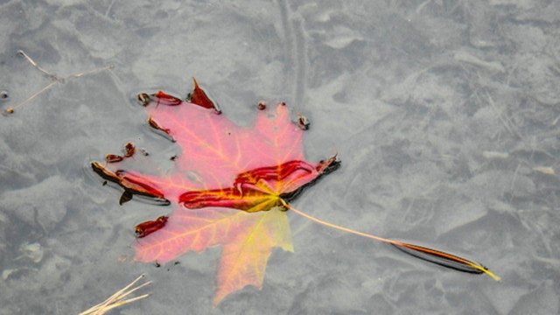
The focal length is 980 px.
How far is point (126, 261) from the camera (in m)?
0.42
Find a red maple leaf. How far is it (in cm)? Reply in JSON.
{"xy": [232, 189], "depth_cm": 41.2}
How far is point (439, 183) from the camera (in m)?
0.43
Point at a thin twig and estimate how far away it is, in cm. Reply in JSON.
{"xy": [51, 77], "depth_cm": 44.6}
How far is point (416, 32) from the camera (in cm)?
45.3
